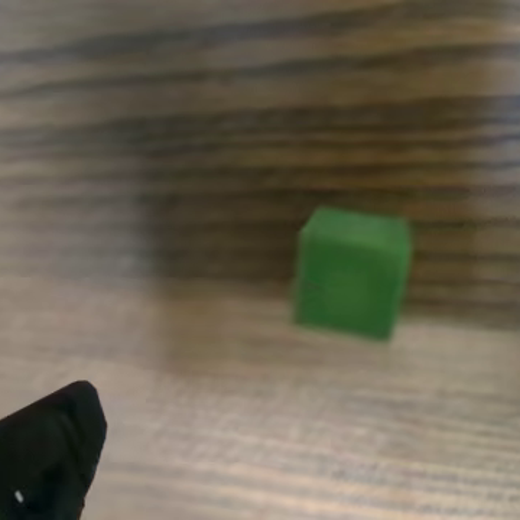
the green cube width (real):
2.6 centimeters.
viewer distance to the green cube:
11.1 centimeters.
